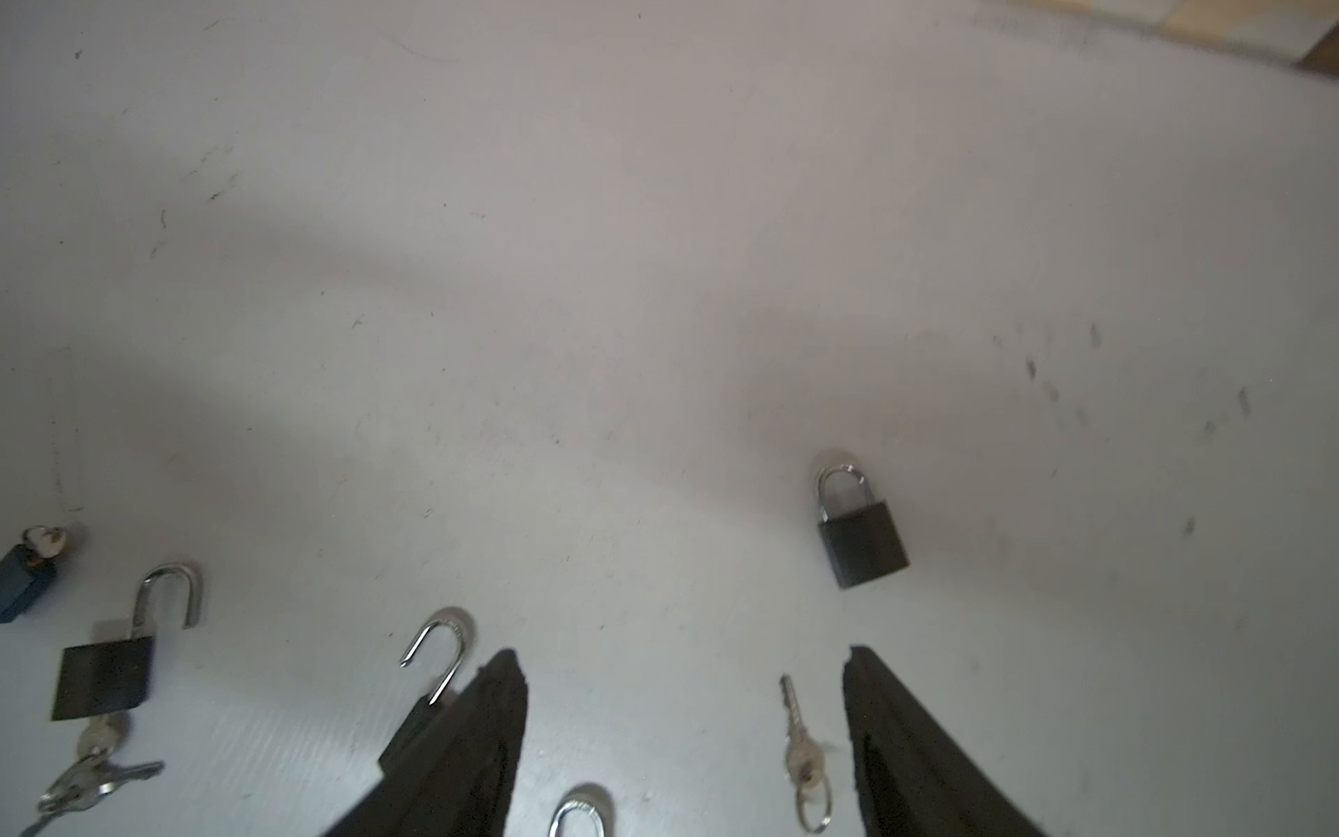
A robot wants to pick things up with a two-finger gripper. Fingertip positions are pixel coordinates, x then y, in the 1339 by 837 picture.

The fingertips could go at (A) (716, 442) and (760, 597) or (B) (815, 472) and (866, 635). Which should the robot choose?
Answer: B

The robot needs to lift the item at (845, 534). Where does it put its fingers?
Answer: [[803, 561], [913, 522]]

